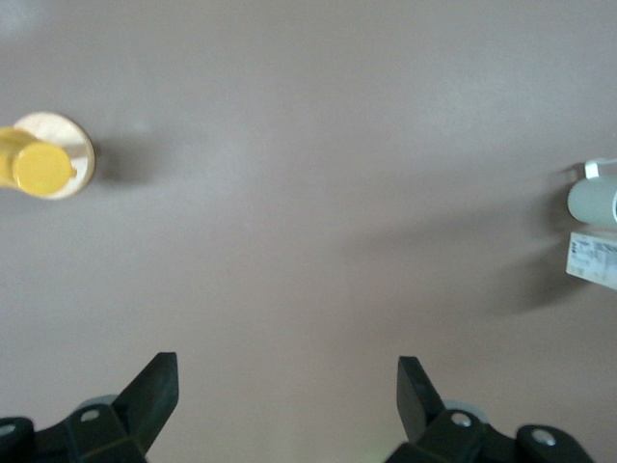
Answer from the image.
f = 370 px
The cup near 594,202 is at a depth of 56 cm.
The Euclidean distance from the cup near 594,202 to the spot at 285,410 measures 60 cm.
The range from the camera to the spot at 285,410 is 66 cm.
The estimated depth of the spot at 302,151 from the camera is 59 cm.
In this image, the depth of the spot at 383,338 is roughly 65 cm.
